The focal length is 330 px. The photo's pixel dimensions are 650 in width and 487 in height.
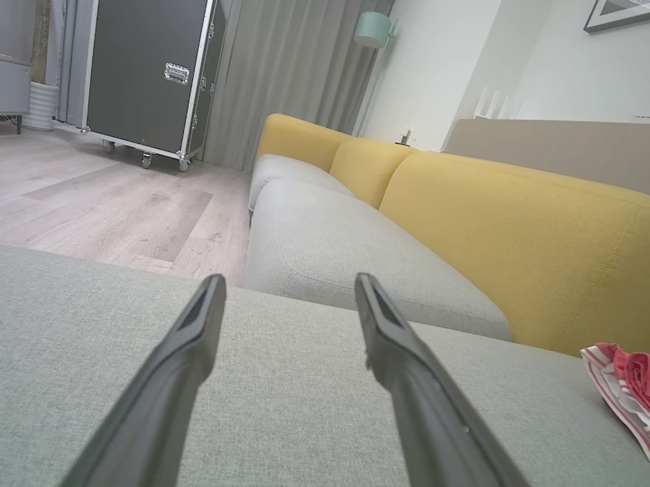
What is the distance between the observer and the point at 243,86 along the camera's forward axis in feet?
10.894

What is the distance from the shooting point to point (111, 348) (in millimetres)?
235

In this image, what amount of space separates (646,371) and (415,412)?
46.5cm

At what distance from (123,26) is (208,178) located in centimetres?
114.5

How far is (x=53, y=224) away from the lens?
3.694 ft

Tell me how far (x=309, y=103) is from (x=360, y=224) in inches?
112.16

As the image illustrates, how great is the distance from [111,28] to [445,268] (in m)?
2.495

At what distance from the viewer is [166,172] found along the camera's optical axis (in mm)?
2455

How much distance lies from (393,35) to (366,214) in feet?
8.948

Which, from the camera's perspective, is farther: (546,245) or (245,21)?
(245,21)

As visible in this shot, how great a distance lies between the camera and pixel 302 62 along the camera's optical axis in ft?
11.039

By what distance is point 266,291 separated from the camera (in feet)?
2.140

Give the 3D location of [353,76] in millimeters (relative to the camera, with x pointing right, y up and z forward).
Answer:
(281, 1722, 3519)

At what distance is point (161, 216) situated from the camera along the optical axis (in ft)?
5.106

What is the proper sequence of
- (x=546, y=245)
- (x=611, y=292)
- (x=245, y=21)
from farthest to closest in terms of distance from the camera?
1. (x=245, y=21)
2. (x=546, y=245)
3. (x=611, y=292)

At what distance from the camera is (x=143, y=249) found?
1180 mm

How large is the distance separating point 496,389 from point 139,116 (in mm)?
2591

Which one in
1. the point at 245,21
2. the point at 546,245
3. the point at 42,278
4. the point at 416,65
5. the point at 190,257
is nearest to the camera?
the point at 42,278

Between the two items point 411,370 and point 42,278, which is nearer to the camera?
point 411,370

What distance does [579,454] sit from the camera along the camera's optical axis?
0.305m

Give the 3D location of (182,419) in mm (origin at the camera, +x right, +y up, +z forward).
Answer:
(-29, -36, 63)

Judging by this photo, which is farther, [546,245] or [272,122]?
[272,122]

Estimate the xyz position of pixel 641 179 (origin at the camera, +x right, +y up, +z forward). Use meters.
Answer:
(0.854, 0.173, 0.958)
